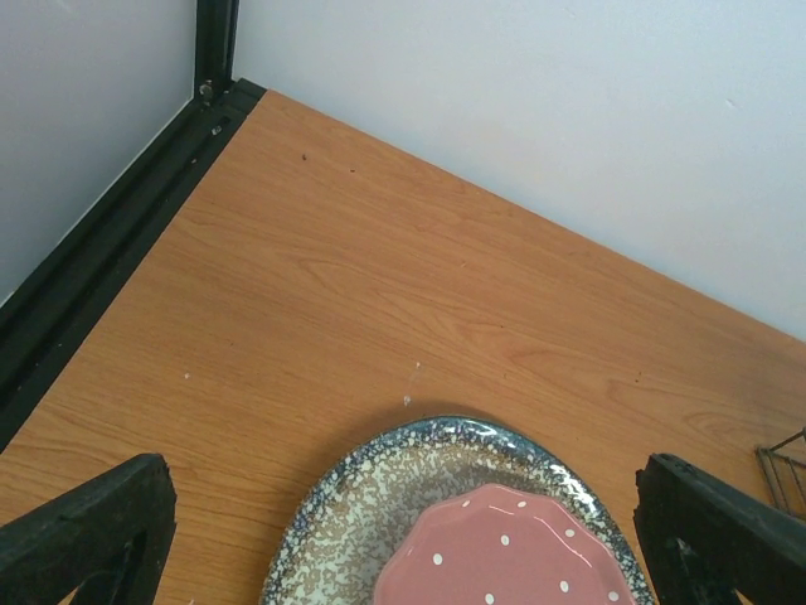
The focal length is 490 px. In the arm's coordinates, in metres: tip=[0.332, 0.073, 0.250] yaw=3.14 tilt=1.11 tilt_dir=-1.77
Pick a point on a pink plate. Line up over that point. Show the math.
Pink plate: pixel (499, 545)
Spot straight below the gripper: (248, 602)
Gap right in the image ≈ 0.155 m
Gap up in the image ≈ 0.037 m
Image right, in the arm's axes = (cos(yaw), sin(yaw)) = (cos(3.14), sin(3.14)) = (-1.000, 0.002)
Image up, in the arm's axes = (-sin(yaw), cos(yaw)) = (-0.002, -1.000)
Move = gap right × image right + gap up × image up = 0.155 × (-1.000, 0.002) + 0.037 × (-0.002, -1.000) = (-0.155, -0.037) m
Goal = tip + move = (0.332, 0.073) + (-0.155, -0.037) = (0.177, 0.036) m
Distance to move = √((-0.155)² + (-0.037)²) = 0.159 m
Already lined up (within 0.02 m)? 0.159 ≥ 0.02, so no
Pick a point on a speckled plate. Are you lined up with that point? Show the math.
Speckled plate: pixel (357, 516)
Spot straight below the gripper: (248, 602)
Gap right in the image ≈ 0.059 m
Gap up in the image ≈ 0.049 m
Image right, in the arm's axes = (cos(yaw), sin(yaw)) = (cos(3.14), sin(3.14)) = (-1.000, 0.002)
Image up, in the arm's axes = (-sin(yaw), cos(yaw)) = (-0.002, -1.000)
Move = gap right × image right + gap up × image up = 0.059 × (-1.000, 0.002) + 0.049 × (-0.002, -1.000) = (-0.059, -0.049) m
Goal = tip + move = (0.332, 0.073) + (-0.059, -0.049) = (0.273, 0.024) m
Distance to move = √((-0.059)² + (-0.049)²) = 0.077 m
Lined up (within 0.02 m)? 0.077 ≥ 0.02, so no
